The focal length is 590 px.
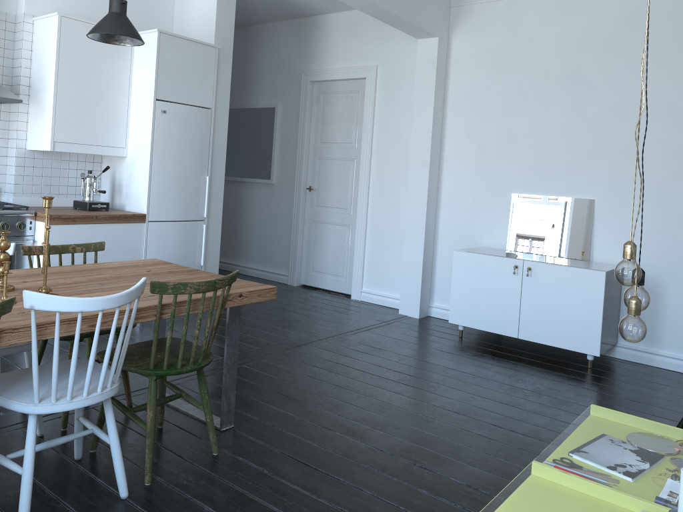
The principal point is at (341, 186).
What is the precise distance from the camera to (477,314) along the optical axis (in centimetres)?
479

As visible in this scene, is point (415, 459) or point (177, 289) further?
point (415, 459)

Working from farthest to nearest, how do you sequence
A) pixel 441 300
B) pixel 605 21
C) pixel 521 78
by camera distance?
pixel 441 300 > pixel 521 78 > pixel 605 21

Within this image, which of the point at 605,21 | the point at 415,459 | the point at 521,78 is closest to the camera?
the point at 415,459

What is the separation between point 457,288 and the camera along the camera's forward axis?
193 inches

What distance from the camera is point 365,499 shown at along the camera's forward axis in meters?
2.35

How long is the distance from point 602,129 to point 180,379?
12.2 feet

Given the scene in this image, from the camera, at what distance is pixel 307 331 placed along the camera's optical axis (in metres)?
4.81

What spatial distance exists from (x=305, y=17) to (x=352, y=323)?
3.58 meters

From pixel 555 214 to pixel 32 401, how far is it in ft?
13.6

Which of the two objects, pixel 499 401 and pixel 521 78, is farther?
pixel 521 78

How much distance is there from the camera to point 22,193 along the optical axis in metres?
4.65

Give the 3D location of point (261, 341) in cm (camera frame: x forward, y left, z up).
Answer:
(444, 60, -118)

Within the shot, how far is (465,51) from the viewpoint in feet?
18.2

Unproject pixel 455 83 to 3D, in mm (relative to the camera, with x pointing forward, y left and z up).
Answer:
(5588, -1088, 981)

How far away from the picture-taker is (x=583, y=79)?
192 inches

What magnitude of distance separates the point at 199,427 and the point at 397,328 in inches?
99.0

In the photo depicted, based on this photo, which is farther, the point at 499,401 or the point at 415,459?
the point at 499,401

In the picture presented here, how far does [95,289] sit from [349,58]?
437cm

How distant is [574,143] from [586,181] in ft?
1.11

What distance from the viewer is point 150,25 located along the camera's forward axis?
5.47 m

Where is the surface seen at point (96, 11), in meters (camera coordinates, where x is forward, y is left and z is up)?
(5.04, 2.10, 1.50)

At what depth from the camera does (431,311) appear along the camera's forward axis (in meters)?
5.64
